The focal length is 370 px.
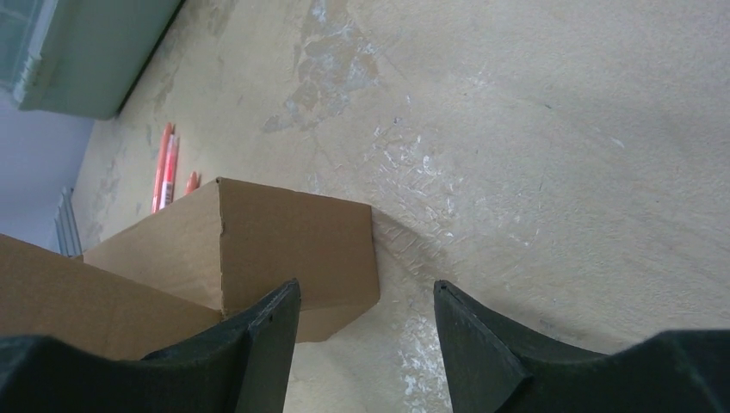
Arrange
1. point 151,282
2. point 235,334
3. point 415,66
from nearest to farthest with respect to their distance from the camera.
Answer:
point 235,334, point 151,282, point 415,66

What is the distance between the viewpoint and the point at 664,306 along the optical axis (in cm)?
12.2

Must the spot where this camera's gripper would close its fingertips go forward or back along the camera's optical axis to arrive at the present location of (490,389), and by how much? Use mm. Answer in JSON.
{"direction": "back", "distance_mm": 68}

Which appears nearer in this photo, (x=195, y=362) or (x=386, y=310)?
(x=195, y=362)

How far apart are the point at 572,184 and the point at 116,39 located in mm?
545

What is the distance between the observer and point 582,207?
0.465 ft

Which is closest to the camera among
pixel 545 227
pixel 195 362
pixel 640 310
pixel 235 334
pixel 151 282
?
pixel 195 362

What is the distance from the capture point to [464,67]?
0.18 meters

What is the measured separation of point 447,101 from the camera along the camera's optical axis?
18.8 centimetres

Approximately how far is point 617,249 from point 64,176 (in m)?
0.90

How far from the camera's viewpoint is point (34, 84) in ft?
1.53

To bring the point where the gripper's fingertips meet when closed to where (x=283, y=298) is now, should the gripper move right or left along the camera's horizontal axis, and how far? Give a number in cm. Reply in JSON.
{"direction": "left", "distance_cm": 2.5}

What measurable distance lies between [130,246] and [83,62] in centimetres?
42.5

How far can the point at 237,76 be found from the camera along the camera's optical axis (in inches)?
13.29

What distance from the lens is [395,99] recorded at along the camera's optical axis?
8.31 inches

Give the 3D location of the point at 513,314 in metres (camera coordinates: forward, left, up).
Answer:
(0.153, -0.058, -0.043)

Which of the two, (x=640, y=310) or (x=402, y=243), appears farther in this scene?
(x=402, y=243)

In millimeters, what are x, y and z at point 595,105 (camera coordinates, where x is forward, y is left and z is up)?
(144, -87, 41)

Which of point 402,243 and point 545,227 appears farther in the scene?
point 402,243

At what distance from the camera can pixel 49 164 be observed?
2.258 ft

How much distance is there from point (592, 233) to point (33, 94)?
639mm

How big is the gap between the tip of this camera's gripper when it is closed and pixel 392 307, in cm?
5.0

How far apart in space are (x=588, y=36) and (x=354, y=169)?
131mm

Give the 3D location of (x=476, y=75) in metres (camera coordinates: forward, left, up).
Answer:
(0.180, -0.051, 0.065)

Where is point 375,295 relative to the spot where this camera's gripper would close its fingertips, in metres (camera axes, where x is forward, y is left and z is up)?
(0.049, -0.004, -0.008)

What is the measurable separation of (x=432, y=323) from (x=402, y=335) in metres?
0.02

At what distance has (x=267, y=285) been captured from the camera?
0.15 meters
